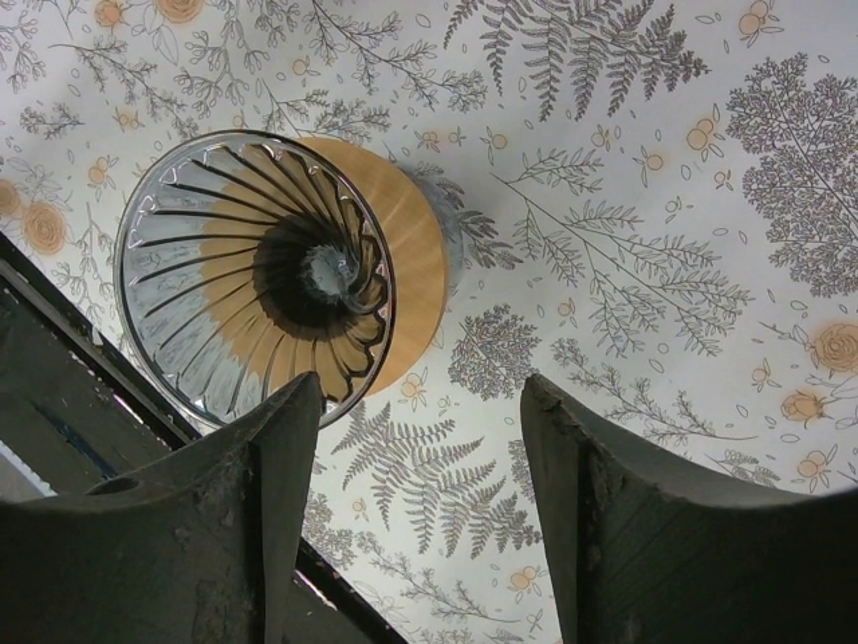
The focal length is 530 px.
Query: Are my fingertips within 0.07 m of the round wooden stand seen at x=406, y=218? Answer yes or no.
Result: No
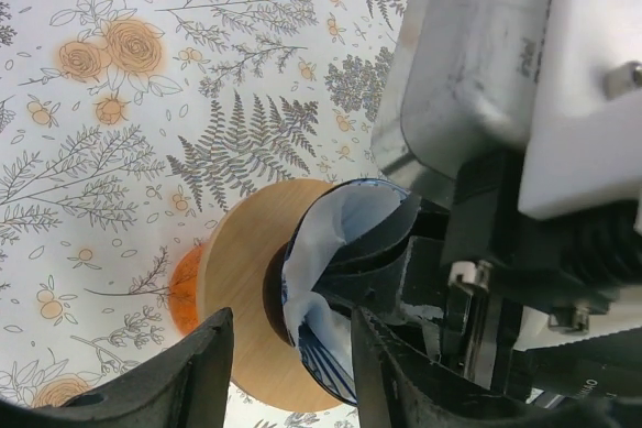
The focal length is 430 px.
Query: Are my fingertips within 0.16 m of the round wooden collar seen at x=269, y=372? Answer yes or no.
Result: Yes
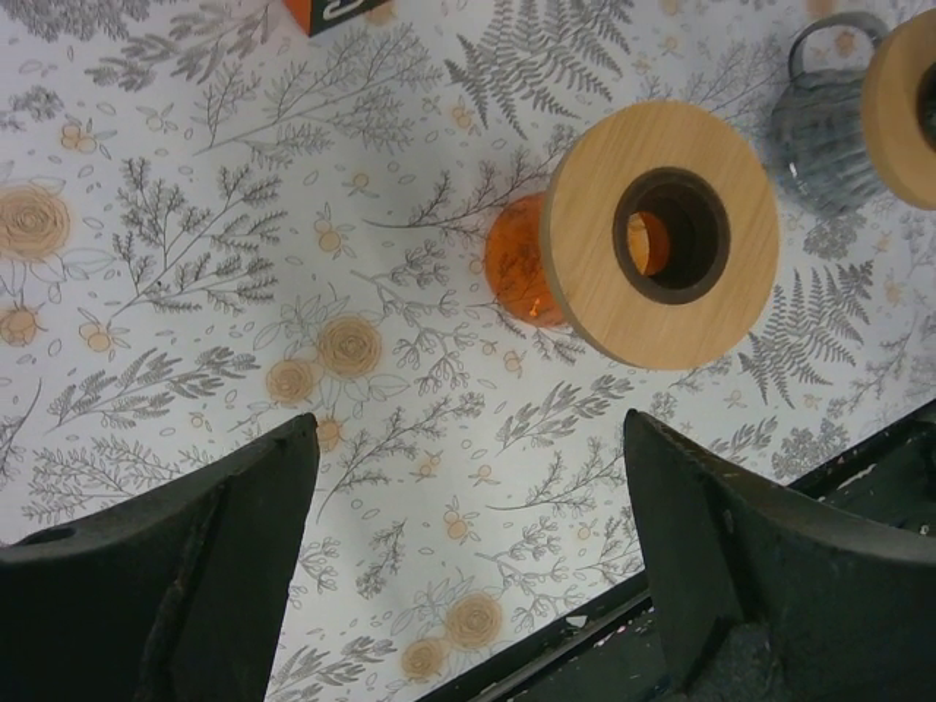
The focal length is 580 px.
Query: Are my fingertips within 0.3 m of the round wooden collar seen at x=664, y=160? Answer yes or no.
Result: Yes
